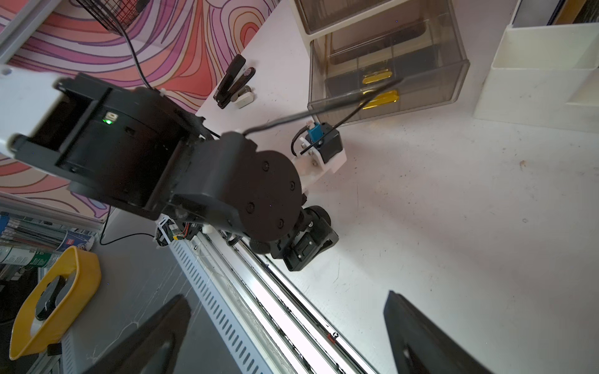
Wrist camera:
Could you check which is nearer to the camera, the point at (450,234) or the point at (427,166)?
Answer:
The point at (450,234)
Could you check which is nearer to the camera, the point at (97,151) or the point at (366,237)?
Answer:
The point at (97,151)
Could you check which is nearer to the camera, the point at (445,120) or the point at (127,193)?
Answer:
The point at (127,193)
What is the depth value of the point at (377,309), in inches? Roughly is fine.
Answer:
About 12 in
